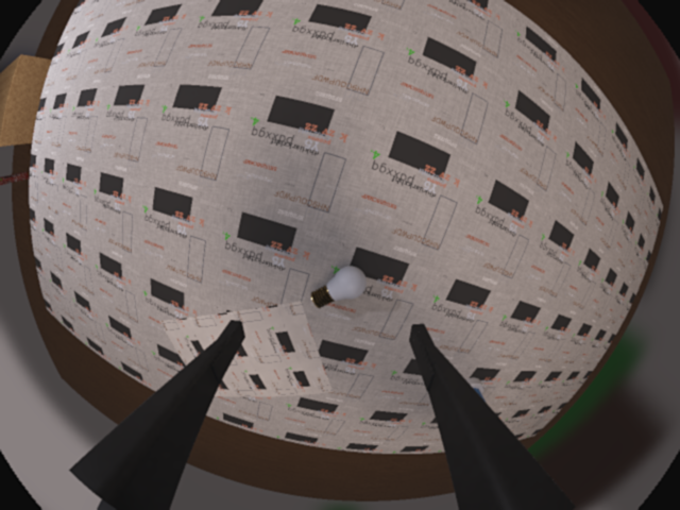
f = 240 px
The camera depth at the bulb at pixel (340, 287) is 0.300 metres.
From where the picture was taken, the surface at (133, 310) is about 0.364 metres away.
The real-world distance between the bulb at pixel (340, 287) and the surface at (368, 206) is approximately 0.108 metres.
The camera depth at the surface at (336, 285) is 0.304 metres.
